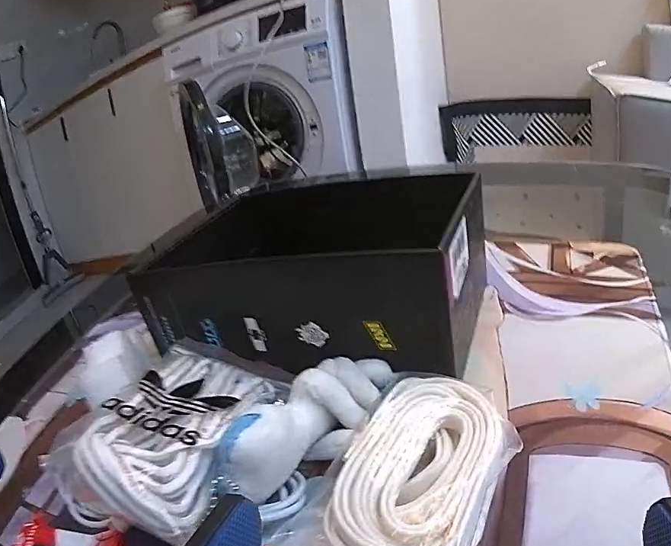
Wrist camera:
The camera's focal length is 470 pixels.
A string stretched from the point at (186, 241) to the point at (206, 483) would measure 0.181 metres.
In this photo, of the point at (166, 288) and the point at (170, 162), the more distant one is the point at (170, 162).
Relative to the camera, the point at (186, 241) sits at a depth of 0.289 metres.
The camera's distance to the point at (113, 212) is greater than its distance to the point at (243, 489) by 1.798 metres.
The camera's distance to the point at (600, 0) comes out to 1.222 metres.
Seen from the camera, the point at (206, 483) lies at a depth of 0.140 metres.
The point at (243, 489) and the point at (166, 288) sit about 0.130 metres from each other.
